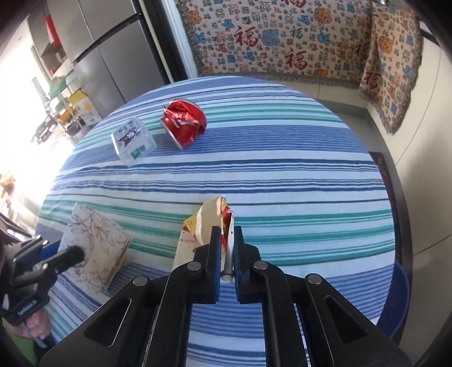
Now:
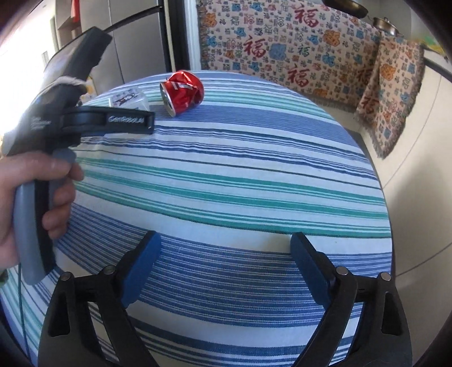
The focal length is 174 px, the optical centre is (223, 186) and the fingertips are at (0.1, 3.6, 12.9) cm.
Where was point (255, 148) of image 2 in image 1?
[266, 180]
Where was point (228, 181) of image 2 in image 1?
[245, 221]
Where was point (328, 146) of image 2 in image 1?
[336, 160]
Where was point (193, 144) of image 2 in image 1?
[207, 184]
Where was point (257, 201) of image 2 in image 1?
[272, 238]
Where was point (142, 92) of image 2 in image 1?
[143, 125]
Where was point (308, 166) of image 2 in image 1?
[317, 191]
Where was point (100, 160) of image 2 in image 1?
[121, 208]
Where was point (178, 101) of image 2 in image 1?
[183, 138]
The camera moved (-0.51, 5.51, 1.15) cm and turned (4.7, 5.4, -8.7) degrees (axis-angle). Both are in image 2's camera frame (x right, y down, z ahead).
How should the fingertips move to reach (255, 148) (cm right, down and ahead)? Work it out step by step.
Same point in image 1: (266, 180)
Lens distortion: small
Without the rotation = (266, 180) rotated by (-4.7, -5.4, 8.7) degrees = (248, 199)
Parallax in y = 199 - 148 = 51 px
Pixels from centre = 199 - 186 = 13 px
Depth = (focal length × move down - pixels from centre × move ahead) / parallax = (174 × 5.51 - 13 × 1.15) / 51 = (958.74 - 14.95) / 51 = 943.79 / 51 = 18.5 cm
Right of the camera = (x - centre x) × depth / focal length = (255 - 223) × 18.5 / 174 = 3.4 cm
Down from the camera = (y - centre y) × depth / focal length = (148 - 186) × 18.5 / 174 = -4.0 cm
Offset = (right, down, depth) - fingertips = (3.4, -4.0, 18.5) - (0.1, 3.6, 12.9) = (3.3, -7.6, 5.6) cm
Is that point where the fingertips would close? no
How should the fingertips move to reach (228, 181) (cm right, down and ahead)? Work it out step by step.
Same point in image 1: (245, 221)
Lens distortion: small
Without the rotation = (245, 221) rotated by (-4.7, -5.4, 8.7) degrees = (222, 238)
Parallax in y = 238 - 181 = 57 px
Pixels from centre = 238 - 186 = 52 px
Depth = (focal length × move down - pixels from centre × move ahead) / parallax = (174 × 5.51 - 52 × 1.15) / 57 = (958.74 - 59.8) / 57 = 898.94 / 57 = 15.8 cm
Right of the camera = (x - centre x) × depth / focal length = (228 - 223) × 15.8 / 174 = 0.5 cm
Down from the camera = (y - centre y) × depth / focal length = (181 - 186) × 15.8 / 174 = -0.5 cm
Offset = (right, down, depth) - fingertips = (0.5, -0.5, 15.8) - (0.1, 3.6, 12.9) = (0.4, -4.1, 2.9) cm
Is that point where the fingertips would close? no
